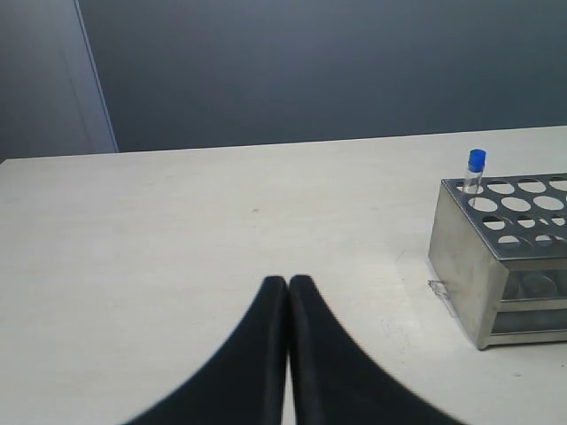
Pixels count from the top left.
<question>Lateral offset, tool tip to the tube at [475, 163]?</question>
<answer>Right: 16.2 cm</answer>
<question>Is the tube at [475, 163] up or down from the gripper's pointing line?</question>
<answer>Down</answer>
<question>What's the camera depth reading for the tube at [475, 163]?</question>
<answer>37.2 cm</answer>
